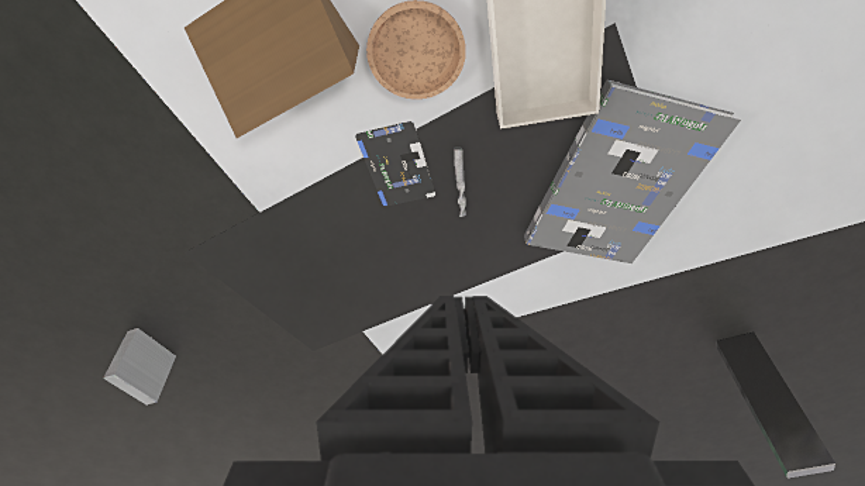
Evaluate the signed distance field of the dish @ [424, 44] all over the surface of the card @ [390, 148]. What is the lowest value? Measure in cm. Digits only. 3.0
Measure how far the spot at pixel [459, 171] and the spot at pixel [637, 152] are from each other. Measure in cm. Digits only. 16.0
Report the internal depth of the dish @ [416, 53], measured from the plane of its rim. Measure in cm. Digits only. 1.2
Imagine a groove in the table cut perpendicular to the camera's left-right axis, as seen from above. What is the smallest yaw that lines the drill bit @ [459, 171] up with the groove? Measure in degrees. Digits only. 4
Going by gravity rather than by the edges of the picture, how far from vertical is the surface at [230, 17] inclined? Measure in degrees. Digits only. 56
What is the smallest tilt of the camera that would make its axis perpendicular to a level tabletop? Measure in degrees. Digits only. 44
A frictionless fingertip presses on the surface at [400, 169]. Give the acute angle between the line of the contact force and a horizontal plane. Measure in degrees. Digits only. 90
